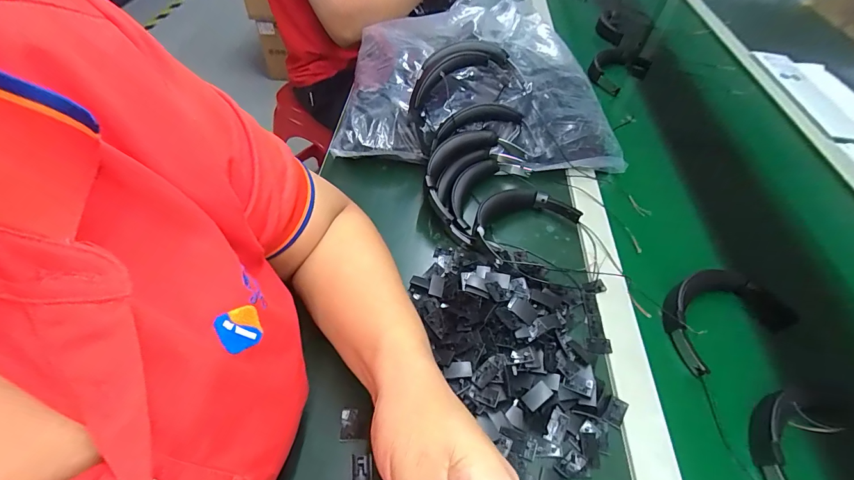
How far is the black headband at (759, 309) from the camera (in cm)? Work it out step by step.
Edge pixels: (678, 356), (780, 299)
Real span ≈ 12.9 cm
Span in pixels = √((780 - 678)² + (356 - 299)²) = 117 px
Focal length ≈ 380 px
Depth = focal length · real span / span in pixels = 380 · 12.9 / 117 = 41.9 cm
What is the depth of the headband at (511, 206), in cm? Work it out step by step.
Edge pixels: (481, 249), (582, 212)
Real span ≈ 12.9 cm
Span in pixels = √((582 - 481)² + (249 - 212)²) = 108 px
Depth = focal length · real span / span in pixels = 380 · 12.9 / 108 = 45.4 cm
